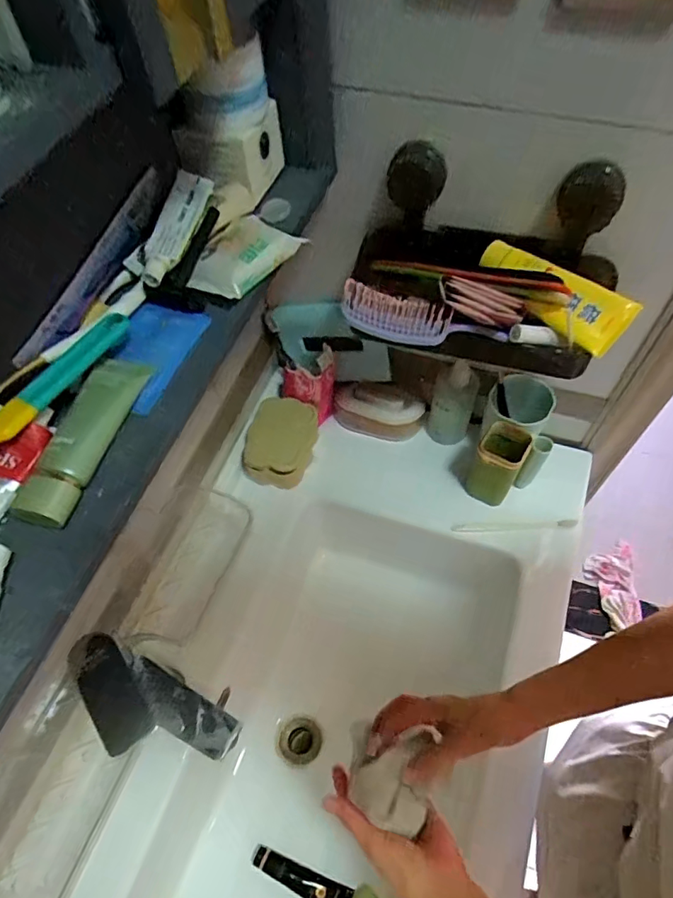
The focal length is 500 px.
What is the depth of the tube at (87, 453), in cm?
33.6
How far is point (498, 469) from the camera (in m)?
0.653
